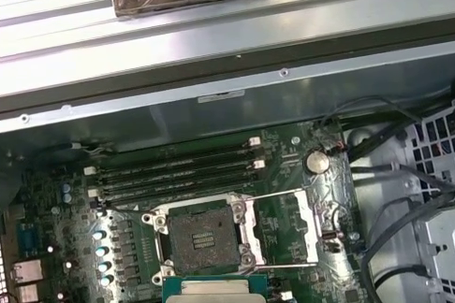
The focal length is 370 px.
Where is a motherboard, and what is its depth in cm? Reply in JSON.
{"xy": [246, 204], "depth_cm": 33.0}
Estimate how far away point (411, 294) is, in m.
0.340
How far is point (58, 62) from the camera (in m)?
0.369
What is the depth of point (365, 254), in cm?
31.2
